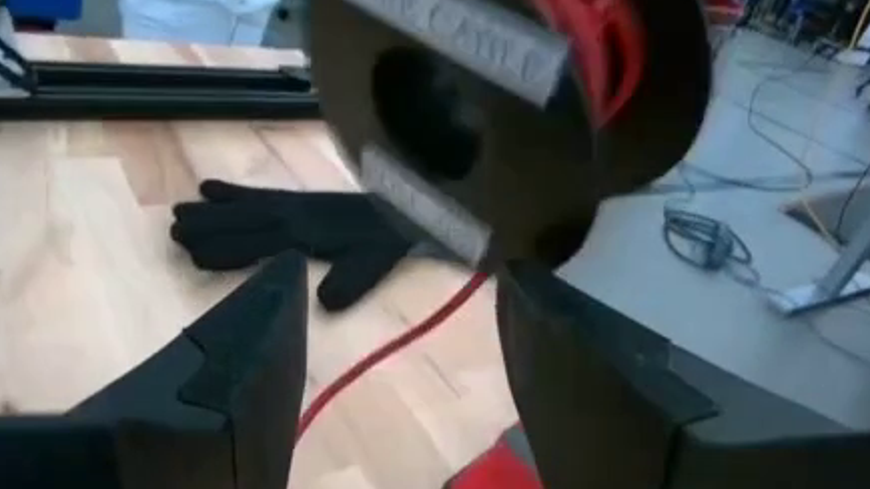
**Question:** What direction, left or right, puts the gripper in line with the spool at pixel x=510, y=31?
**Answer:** right

